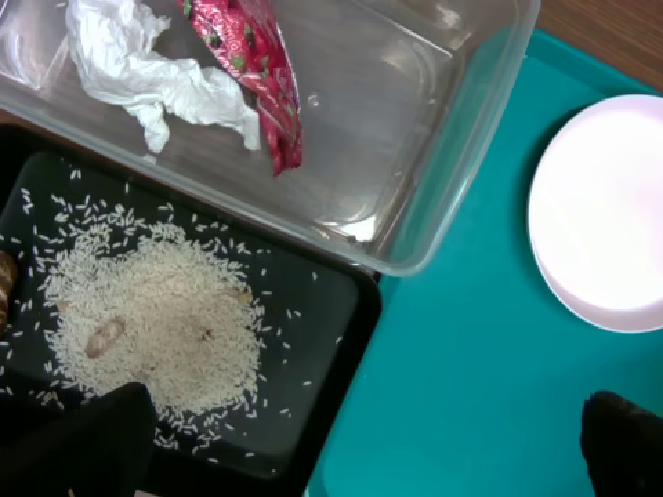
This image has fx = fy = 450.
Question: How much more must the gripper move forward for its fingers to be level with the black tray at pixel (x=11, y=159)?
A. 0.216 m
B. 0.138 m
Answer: A

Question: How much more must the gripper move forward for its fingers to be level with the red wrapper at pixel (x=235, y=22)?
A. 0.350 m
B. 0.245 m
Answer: B

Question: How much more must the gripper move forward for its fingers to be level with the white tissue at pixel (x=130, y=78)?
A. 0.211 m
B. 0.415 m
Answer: A

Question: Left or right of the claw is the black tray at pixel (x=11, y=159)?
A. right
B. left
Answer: B

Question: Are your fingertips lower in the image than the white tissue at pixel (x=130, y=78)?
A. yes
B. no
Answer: A

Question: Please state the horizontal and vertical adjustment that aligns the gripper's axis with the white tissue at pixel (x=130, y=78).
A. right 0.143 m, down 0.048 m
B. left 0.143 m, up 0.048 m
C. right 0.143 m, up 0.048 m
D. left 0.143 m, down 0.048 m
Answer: B

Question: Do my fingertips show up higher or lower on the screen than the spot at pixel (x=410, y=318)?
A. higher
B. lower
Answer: B

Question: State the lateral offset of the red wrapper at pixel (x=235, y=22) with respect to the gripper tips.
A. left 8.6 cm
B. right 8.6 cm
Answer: A

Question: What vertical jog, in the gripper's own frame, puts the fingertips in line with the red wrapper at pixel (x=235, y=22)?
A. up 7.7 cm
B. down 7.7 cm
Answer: A

